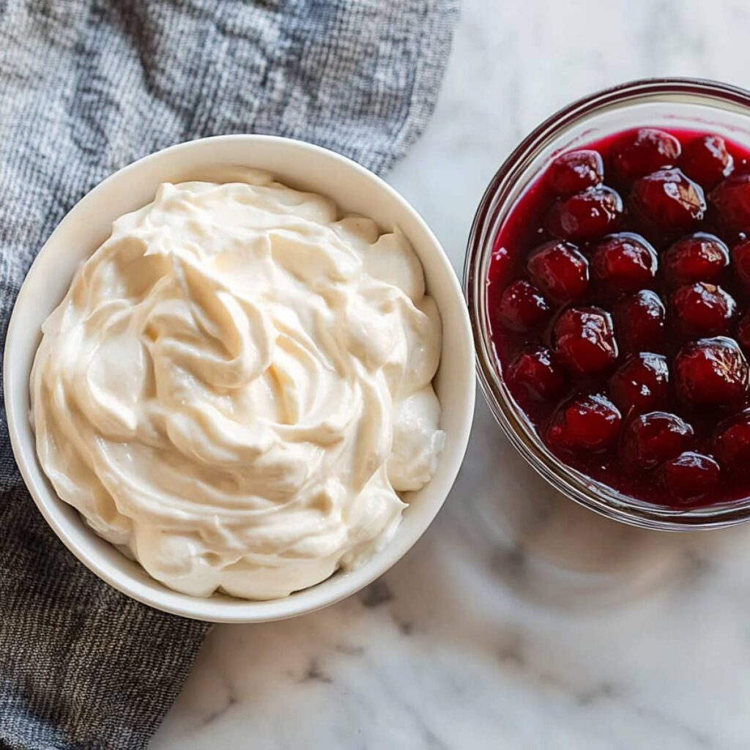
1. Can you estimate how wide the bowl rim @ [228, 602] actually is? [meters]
Around 0.131 m.
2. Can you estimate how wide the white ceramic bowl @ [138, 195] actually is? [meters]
Around 0.131 m.
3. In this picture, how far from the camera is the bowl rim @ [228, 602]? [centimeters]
Around 42.7 cm.
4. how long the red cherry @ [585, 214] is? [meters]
Around 0.022 m.
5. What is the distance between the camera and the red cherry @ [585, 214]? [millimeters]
Around 437 mm.
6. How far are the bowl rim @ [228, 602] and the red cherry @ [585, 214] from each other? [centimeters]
Around 14.4 cm.
